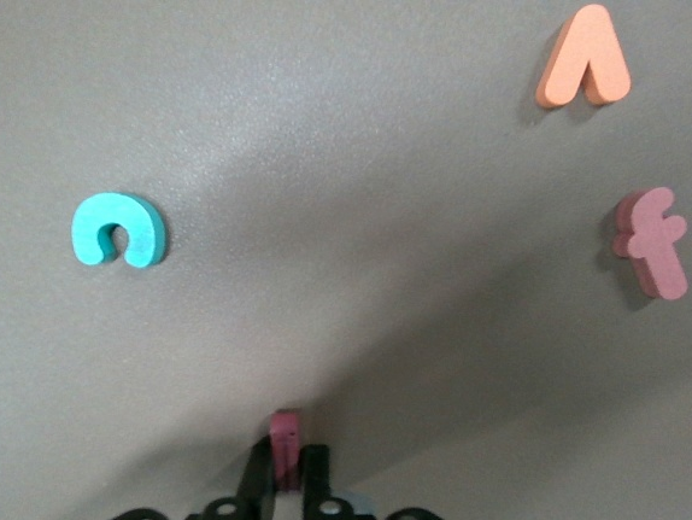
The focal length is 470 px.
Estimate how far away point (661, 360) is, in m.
0.148
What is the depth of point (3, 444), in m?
0.156
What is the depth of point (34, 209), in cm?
14.0
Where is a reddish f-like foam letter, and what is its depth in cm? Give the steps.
Pixel: (645, 238)
Edge pixels: (649, 191), (651, 296)
Size in pixels = sqrt((651 - 649)^2 + (296 - 191)^2) = 105 px
Real size: about 3.1 cm
Depth = focal length * real size / size in pixels = 470 * 3.1 / 105 = 13.9 cm
